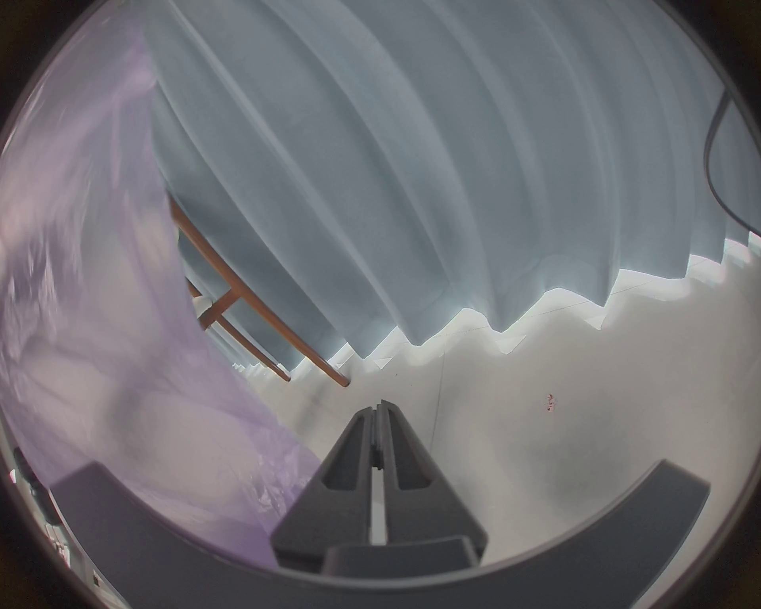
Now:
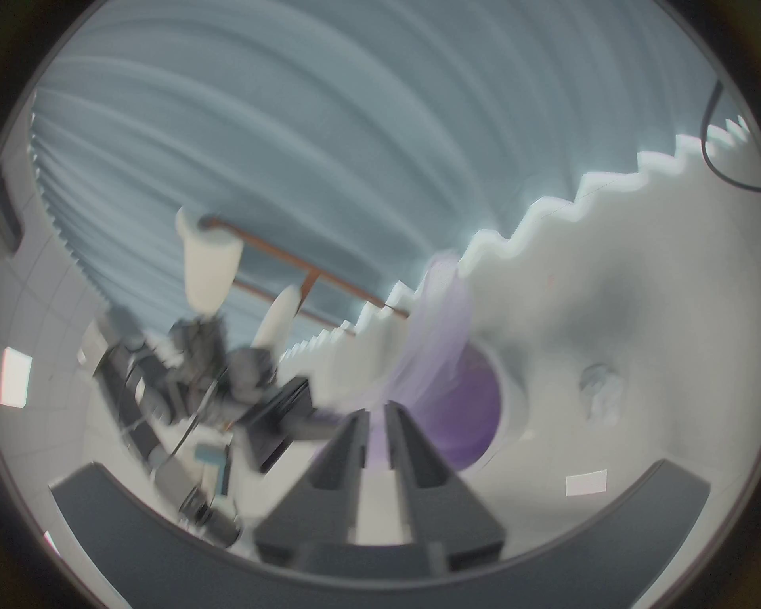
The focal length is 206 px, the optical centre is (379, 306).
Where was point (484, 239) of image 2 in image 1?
[471, 320]
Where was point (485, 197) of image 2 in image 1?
[487, 263]
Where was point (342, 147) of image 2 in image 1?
[318, 145]
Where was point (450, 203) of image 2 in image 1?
[439, 261]
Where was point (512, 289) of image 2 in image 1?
[489, 399]
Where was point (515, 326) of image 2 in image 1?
[478, 458]
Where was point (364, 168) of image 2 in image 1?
[337, 179]
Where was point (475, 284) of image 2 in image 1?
[441, 376]
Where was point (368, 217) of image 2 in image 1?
[327, 245]
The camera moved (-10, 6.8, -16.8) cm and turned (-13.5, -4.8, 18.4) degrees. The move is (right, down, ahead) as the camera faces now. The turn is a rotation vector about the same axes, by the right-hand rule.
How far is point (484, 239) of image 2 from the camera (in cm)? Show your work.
Match in image 1: (471, 320)
Lens distortion: too large to triangulate
Estimated depth ≈ 63.5 cm
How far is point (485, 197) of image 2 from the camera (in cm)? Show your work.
Match in image 1: (487, 263)
Lens distortion: too large to triangulate
Estimated depth ≈ 46.9 cm
